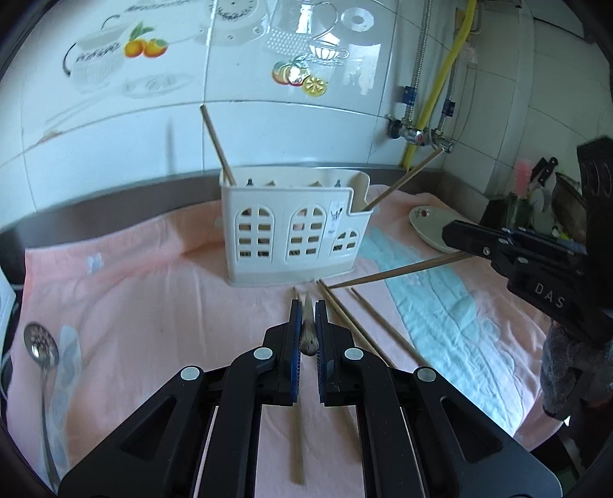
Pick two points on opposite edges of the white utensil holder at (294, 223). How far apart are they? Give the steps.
Real span ≈ 15.6 cm
Edge pixels: (293, 166), (301, 281)
Apparent span = sqrt((301 - 293)^2 + (281 - 166)^2) = 115 px
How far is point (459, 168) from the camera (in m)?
0.571
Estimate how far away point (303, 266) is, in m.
0.315
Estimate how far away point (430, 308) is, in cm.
31.8
